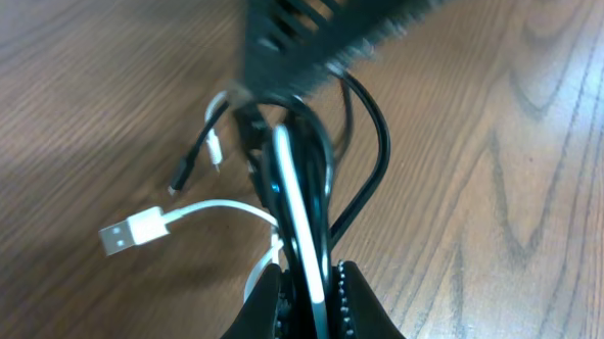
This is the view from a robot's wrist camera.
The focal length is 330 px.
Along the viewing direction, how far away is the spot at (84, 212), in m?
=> 0.232 m.
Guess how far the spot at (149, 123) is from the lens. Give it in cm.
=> 26.6 cm.
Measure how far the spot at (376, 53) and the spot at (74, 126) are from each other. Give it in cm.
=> 26.8 cm.
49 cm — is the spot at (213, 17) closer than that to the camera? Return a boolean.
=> True
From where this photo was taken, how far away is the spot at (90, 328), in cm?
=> 20.3 cm.
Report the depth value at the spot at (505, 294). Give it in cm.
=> 23.0 cm.
